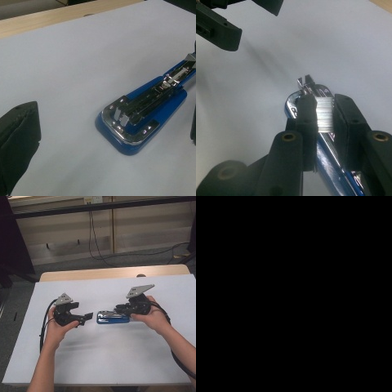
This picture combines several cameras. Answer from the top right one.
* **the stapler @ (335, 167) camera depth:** 15.3cm
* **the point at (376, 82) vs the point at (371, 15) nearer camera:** The point at (376, 82)
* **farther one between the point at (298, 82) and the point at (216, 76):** The point at (216, 76)
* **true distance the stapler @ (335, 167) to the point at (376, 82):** 13.1cm
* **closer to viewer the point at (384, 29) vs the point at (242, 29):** The point at (384, 29)
